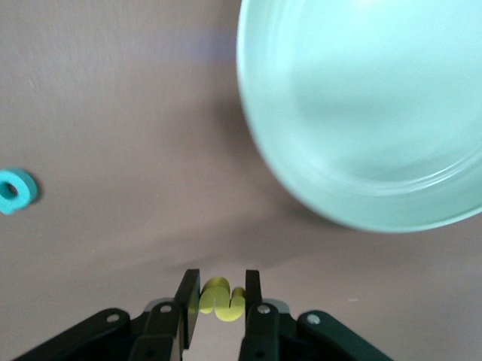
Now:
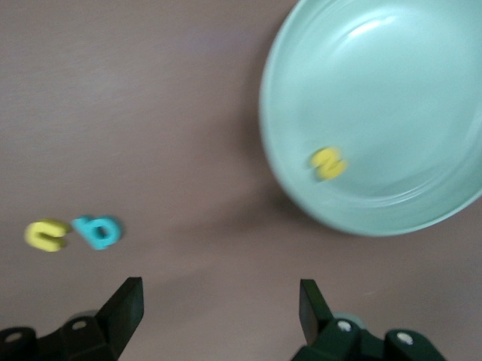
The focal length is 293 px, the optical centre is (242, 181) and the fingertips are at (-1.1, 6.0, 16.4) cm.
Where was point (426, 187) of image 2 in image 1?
[444, 176]
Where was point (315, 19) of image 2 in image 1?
out of view
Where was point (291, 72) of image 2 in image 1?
out of view
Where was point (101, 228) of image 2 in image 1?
[10, 185]
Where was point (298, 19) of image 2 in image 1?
out of view
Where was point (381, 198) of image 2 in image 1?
[386, 183]
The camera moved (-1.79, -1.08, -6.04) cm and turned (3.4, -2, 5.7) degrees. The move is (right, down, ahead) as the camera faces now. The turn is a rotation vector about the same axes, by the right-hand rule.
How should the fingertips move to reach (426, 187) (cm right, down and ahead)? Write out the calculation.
Same point in image 1: (444, 176)
Lens distortion: small
With the camera's turn undone = (444, 176) rotated by (-3.4, 2, -5.7) degrees = (458, 172)
Shift in x = 458 − 426 = 32 px
Pixels from centre = 458 − 242 = 216 px
Depth = (focal length × move right − pixels from centre × move ahead) / shift = (293 × (-1.79) − 216 × (-6.04)) / 32 = (-524.47 − (-1304.64)) / 32 = 780.17 / 32 = 24.4 cm
Right of the camera ≈ 15.5 cm
Down from the camera ≈ 0.5 cm
From the fingertips = (right, down, depth) − fingertips = (15.5, 0.5, 24.4) − (-1.1, 6.0, 16.4) = (16.6, -5.5, 8.0) cm
If I closed now, would that point be between the fingertips? no
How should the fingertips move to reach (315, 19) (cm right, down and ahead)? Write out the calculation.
Same point in image 1: out of view, so can't triangulate
Estimated depth ≈ 19.6 cm
Right of the camera ≈ 4.9 cm
Down from the camera ≈ -11.0 cm
From the fingertips = (right, down, depth) − fingertips = (4.9, -11.0, 19.6) − (-1.1, 6.0, 16.4) = (6.0, -17.0, 3.2) cm
If I closed now, would that point be between the fingertips? no
